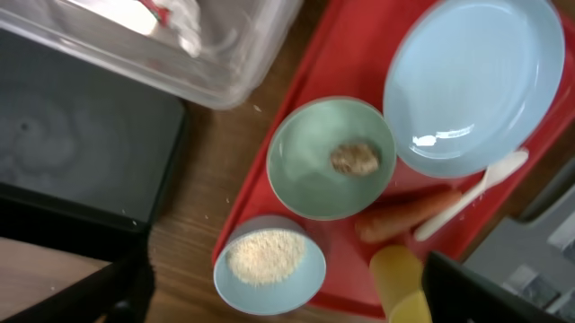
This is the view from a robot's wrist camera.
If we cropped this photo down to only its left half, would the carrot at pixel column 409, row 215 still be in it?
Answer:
no
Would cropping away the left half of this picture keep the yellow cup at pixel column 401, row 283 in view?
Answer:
yes
